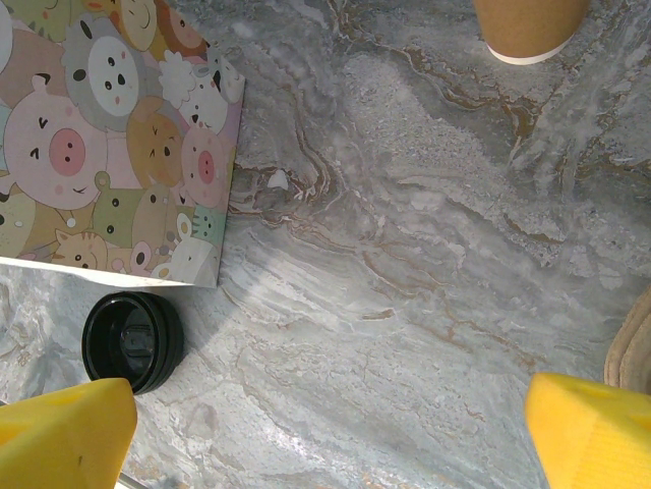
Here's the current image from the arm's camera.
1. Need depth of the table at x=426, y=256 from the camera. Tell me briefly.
Around 29.0 centimetres.
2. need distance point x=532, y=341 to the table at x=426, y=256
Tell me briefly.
It comes to 8.8 centimetres.
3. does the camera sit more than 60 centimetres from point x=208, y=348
No
